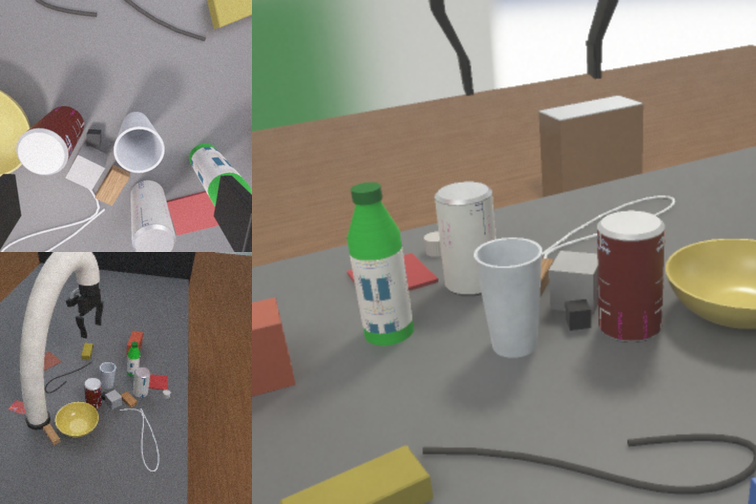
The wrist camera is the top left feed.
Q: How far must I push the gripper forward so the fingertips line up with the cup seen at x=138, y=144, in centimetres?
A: 24.7 centimetres
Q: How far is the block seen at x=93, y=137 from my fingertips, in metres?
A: 0.274 metres
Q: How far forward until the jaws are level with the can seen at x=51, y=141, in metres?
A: 0.162 metres
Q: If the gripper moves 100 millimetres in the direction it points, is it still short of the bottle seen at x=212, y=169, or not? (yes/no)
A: Yes
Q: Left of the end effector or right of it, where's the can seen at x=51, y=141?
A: Left
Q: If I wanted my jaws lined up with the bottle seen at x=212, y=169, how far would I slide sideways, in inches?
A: 5.4 inches to the right
